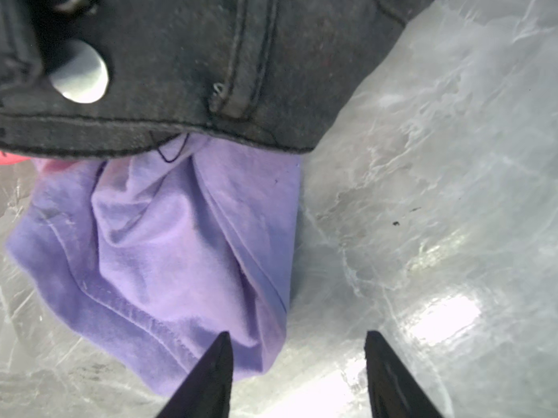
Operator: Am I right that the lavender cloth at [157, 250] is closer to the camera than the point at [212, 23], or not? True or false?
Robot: false
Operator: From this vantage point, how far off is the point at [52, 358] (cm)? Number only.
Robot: 16.6
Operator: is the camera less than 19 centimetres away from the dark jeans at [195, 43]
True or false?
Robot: true
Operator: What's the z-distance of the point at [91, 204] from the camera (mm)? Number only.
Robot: 119
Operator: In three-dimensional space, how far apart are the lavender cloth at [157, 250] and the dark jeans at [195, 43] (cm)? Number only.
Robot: 8.2
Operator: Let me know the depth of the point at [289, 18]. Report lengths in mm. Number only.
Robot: 75
